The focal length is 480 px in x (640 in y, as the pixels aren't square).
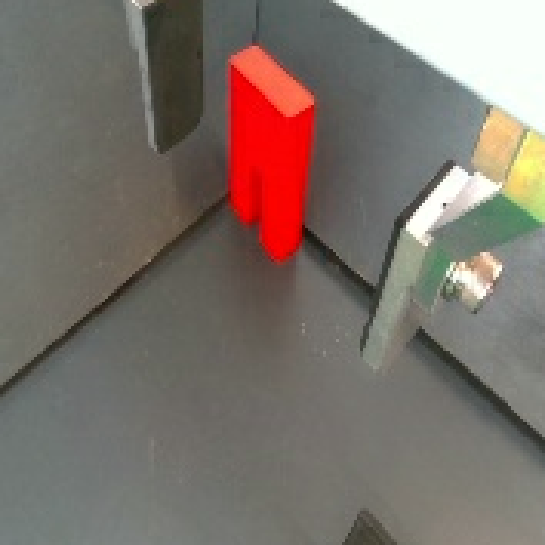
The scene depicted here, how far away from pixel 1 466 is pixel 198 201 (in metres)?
0.20

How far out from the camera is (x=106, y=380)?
31.7 cm

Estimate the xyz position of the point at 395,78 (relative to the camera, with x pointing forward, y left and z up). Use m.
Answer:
(0.366, -0.089, 0.106)

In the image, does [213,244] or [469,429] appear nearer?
[469,429]

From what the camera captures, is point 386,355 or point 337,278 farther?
point 337,278

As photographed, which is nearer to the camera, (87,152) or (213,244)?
(87,152)

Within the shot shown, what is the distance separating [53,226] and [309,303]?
0.610 feet

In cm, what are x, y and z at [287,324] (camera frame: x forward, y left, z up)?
(35.1, -1.1, -2.9)

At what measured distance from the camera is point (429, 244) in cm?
10.7

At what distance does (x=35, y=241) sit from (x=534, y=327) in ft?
1.07

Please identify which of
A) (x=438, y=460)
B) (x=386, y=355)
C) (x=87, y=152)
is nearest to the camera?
(x=386, y=355)

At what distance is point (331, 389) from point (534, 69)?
0.882 ft

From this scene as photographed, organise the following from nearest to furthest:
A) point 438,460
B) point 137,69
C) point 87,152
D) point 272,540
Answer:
point 272,540 < point 438,460 < point 87,152 < point 137,69

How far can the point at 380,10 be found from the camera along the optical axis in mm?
81

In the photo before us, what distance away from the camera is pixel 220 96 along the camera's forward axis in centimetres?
40.0

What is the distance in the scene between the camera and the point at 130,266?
13.89 inches

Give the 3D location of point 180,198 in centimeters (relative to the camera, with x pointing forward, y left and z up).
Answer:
(37.7, 7.2, 4.3)

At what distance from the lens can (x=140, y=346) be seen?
0.33 meters

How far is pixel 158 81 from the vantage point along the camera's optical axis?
15.2cm

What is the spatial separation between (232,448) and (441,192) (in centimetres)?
22.2

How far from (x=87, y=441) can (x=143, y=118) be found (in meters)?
0.18

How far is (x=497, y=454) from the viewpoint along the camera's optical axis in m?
0.31

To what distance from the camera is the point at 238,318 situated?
1.151 ft
